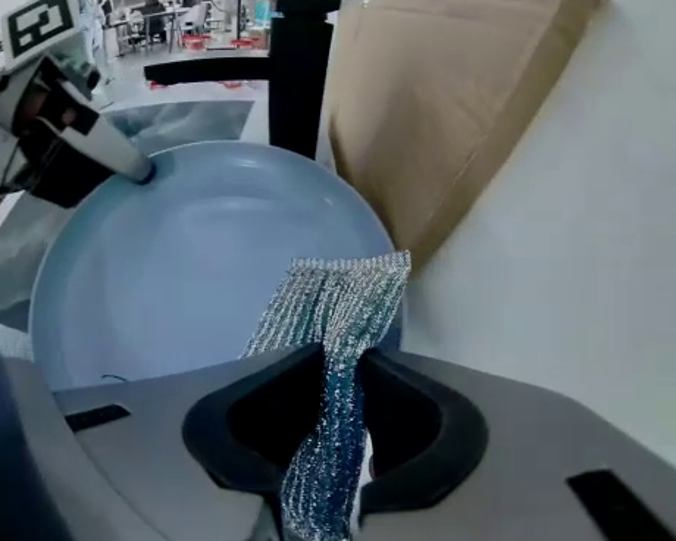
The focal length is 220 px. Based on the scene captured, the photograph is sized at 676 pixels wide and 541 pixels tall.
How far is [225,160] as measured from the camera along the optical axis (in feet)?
0.485

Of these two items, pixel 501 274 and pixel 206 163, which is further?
pixel 206 163

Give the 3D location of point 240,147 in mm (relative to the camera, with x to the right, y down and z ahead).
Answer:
(-75, -90, 145)

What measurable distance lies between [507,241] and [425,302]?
0.233 ft

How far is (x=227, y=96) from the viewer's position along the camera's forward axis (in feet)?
0.977

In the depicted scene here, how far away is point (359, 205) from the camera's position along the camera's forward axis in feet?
0.460

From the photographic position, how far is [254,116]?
10.48 inches

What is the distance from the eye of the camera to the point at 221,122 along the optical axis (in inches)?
12.69

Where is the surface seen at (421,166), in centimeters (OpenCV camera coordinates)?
(4.9, -6.1, 11.8)

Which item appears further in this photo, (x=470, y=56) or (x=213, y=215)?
(x=213, y=215)

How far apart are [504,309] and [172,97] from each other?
52.7cm

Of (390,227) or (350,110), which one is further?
(350,110)

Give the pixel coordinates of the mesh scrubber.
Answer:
(328, 315)

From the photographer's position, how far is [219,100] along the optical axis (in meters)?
0.288

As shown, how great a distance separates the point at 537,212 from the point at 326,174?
0.125 m

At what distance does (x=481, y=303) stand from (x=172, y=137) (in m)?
0.516

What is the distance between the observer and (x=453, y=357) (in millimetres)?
120

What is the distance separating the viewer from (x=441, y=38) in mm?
77
